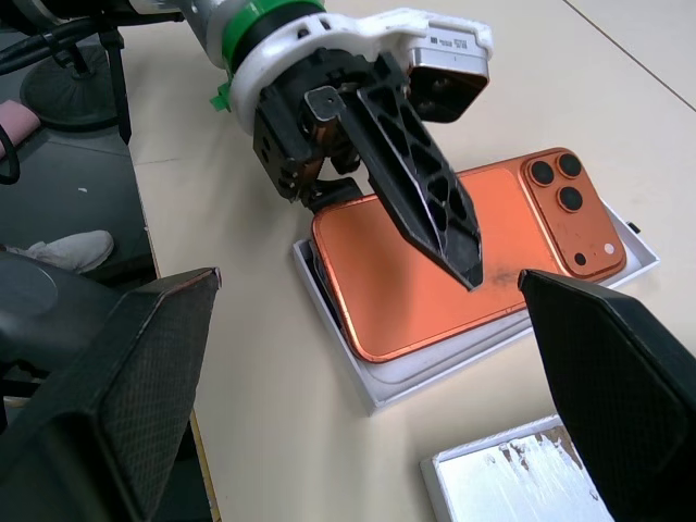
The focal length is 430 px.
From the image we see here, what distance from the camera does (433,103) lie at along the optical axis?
7.83 inches

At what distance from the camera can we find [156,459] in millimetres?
65

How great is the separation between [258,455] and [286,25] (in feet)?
0.60

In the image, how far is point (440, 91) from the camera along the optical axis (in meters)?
0.19

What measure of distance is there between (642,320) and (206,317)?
82mm

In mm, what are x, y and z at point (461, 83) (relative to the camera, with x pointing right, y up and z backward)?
(52, 75, -184)

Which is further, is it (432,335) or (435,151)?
(432,335)

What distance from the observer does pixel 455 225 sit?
5.59 inches

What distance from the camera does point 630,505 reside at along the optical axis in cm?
6.5

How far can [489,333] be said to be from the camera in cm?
22.0

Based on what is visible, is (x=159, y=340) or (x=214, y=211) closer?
(x=159, y=340)

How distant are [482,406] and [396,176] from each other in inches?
5.01

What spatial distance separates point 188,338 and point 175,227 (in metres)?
0.19

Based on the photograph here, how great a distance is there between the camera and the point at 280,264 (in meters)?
0.24

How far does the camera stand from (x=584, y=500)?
0.608 feet

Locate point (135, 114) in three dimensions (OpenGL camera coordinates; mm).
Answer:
(-150, 104, -311)

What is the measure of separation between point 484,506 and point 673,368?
152 mm

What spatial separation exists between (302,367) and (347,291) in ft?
0.15

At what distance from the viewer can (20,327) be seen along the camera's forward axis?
0.33 meters

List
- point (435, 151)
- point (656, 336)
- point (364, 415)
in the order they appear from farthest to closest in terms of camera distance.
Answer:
point (364, 415) → point (435, 151) → point (656, 336)

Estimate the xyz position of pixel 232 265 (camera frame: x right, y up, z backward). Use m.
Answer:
(-0.062, -0.004, -0.245)

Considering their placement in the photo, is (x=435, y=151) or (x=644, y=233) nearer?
(x=435, y=151)

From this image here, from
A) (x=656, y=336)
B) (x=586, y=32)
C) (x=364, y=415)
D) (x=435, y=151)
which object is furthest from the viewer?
(x=586, y=32)
